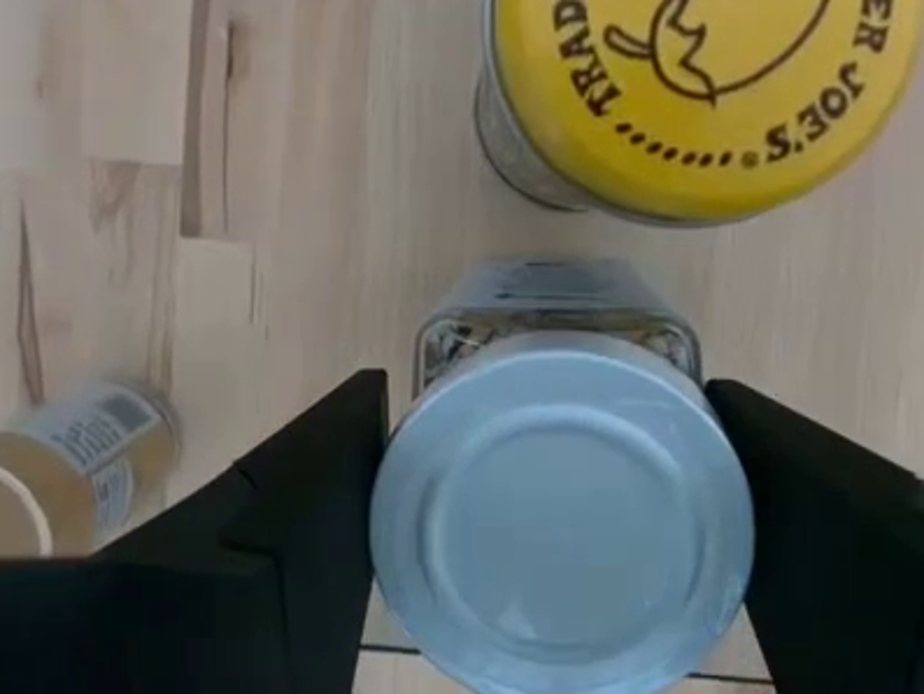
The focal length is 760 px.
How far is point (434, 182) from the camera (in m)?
0.19
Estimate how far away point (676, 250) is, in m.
0.19
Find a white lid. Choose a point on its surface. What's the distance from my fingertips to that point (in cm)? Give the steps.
Where the fingertips would meet: at (555, 410), depth ~ 10.9 cm
White lid: at (562, 520), depth ~ 8.6 cm
Forward = object depth - fingertip depth = 8.6 - 10.9 = -2.3 cm
Right of the fingertips ~ -0.1 cm
Down from the fingertips ~ 0.9 cm
Total distance = sqrt(forward**2 + right**2 + down**2) = sqrt((-2.3)**2 + (-0.1)**2 + 0.9**2) = 2.5 cm
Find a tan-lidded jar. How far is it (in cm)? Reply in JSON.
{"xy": [24, 492], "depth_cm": 23.4}
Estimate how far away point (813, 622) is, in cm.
7.7
